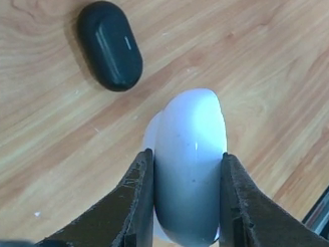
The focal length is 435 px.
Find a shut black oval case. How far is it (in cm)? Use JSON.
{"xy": [110, 45], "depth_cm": 30.5}
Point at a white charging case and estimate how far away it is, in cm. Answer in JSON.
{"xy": [192, 128], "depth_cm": 13.5}
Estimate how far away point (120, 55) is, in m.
0.312
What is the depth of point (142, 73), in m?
0.354
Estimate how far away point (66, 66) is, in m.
0.307
